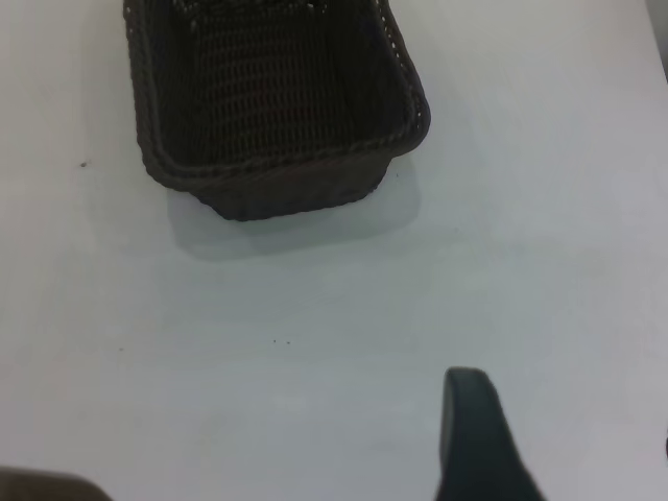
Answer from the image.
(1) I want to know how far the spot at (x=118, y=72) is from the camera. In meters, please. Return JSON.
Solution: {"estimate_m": 0.587}
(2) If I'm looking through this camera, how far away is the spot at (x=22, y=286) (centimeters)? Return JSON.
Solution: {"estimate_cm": 47.4}
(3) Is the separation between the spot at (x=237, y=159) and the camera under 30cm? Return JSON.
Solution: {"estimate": false}
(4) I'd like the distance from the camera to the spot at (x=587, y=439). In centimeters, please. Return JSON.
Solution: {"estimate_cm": 43.1}
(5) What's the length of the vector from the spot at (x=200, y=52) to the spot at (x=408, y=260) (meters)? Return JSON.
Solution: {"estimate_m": 0.280}
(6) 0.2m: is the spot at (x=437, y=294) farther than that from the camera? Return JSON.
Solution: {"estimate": true}
